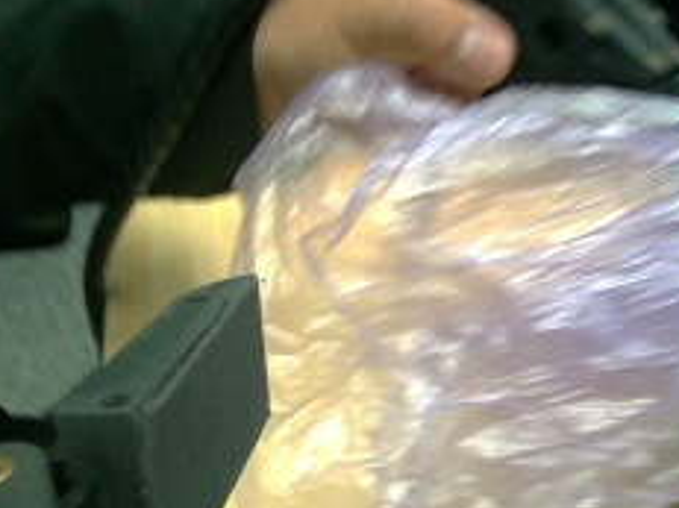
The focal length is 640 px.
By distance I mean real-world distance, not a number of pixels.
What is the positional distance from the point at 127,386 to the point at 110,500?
1.1 cm

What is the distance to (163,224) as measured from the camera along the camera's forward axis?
0.446m

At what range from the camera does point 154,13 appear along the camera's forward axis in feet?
0.854

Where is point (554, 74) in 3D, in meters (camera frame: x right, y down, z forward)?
(0.058, -0.049, 0.167)

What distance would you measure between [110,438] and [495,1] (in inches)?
5.79

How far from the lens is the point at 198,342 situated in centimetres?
8.1

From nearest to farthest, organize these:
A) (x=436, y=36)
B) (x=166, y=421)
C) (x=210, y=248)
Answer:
(x=166, y=421), (x=436, y=36), (x=210, y=248)

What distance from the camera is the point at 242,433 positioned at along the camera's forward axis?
3.66 inches

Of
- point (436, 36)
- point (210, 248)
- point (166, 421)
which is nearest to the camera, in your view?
point (166, 421)

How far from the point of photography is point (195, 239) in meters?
0.439

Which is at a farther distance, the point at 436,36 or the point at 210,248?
the point at 210,248

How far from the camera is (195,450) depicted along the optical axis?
0.253ft

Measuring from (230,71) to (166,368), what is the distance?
0.615 feet

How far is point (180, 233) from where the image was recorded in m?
0.442

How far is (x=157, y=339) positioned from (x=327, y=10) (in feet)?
0.493

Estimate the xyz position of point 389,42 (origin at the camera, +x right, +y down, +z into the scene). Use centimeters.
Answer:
(1.5, -6.1, 18.4)

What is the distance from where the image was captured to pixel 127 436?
6.6 cm

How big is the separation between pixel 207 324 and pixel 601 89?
130 millimetres

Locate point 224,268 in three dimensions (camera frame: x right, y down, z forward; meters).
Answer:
(-0.070, 0.009, 0.421)

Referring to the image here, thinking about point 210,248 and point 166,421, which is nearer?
point 166,421

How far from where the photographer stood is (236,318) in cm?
9.0
